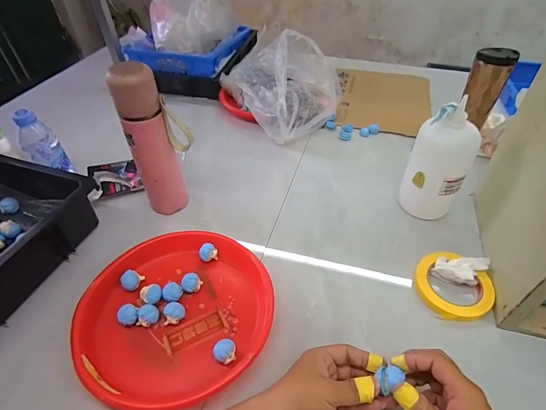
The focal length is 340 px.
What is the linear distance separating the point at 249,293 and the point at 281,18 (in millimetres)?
2004

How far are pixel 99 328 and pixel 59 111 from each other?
84.6 centimetres

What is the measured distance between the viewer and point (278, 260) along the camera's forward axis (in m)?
0.542

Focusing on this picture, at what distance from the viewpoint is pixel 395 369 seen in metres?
0.362

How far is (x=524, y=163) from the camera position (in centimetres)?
47.0

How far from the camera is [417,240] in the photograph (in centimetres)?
56.6

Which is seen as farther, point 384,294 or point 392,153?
point 392,153

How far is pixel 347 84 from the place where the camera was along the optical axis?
961 mm

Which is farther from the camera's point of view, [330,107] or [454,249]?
[330,107]

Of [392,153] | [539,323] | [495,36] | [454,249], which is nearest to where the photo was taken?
[539,323]

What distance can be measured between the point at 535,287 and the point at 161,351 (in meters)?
0.468

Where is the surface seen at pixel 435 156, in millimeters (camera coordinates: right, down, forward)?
(265, -79, 536)

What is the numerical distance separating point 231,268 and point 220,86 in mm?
531

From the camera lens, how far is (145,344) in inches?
17.78

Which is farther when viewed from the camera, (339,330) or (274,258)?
(274,258)

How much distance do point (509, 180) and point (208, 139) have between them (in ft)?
1.957

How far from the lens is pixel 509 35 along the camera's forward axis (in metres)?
1.772

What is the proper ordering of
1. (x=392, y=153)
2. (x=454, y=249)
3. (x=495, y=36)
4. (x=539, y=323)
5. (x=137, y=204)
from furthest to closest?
1. (x=495, y=36)
2. (x=392, y=153)
3. (x=137, y=204)
4. (x=454, y=249)
5. (x=539, y=323)

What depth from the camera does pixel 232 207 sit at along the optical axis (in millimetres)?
641

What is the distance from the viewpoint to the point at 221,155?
2.452 ft

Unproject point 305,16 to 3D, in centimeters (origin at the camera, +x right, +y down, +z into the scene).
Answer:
(19.7, -112.9, 201.0)

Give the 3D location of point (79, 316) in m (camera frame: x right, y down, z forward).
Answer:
(-0.254, 0.148, 0.458)

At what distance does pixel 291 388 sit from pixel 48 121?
1051 mm
